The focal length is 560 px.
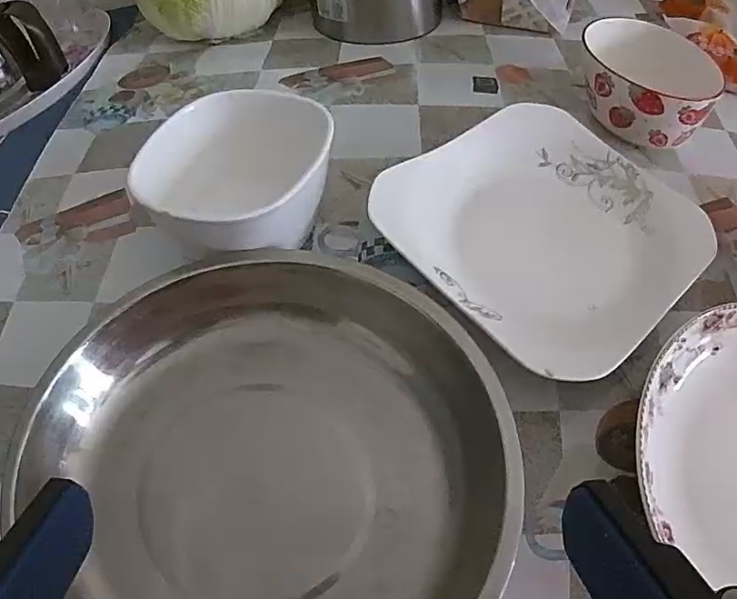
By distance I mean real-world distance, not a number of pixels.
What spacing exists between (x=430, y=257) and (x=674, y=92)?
10.87 inches

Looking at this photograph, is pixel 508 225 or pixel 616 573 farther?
pixel 508 225

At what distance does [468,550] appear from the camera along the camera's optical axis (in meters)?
0.214

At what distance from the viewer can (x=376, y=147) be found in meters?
0.380

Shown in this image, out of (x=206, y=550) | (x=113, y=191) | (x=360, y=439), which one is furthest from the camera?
(x=113, y=191)

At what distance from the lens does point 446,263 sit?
0.996 ft

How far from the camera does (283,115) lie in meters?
0.326

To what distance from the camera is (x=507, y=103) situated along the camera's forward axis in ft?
1.334

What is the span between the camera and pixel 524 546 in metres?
0.224

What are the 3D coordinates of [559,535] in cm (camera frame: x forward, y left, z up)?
(22.6, -8.8, -10.5)

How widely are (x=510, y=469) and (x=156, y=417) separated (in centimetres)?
17.6

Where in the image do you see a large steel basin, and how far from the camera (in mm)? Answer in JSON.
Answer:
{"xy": [268, 500], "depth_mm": 242}

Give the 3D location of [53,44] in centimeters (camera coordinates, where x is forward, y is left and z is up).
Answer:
(43.6, 29.8, 25.2)

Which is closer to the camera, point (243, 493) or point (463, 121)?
point (243, 493)

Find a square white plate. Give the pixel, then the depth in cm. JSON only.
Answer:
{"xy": [541, 236], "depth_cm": 32.1}

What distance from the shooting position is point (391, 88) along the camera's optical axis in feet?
1.389

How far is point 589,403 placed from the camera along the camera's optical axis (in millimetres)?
263

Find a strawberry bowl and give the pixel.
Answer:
(652, 82)

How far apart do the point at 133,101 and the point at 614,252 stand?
0.406 m

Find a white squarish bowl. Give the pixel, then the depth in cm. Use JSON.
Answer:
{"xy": [232, 168], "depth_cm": 36.2}

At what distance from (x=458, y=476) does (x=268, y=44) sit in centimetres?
42.6
